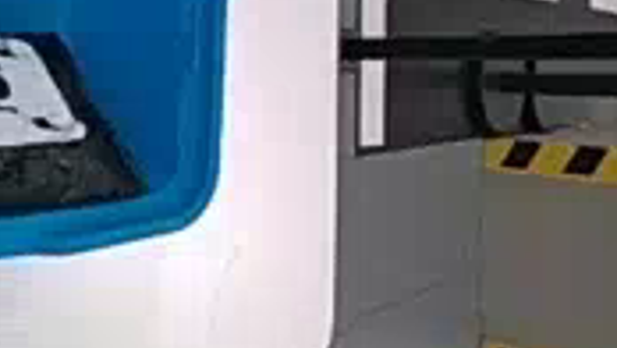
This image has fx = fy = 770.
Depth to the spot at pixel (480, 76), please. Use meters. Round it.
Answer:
~2.3 metres
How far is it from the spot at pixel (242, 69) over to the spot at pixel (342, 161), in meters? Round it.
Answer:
~1.4 metres
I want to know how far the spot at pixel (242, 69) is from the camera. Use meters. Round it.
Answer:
~0.4 metres
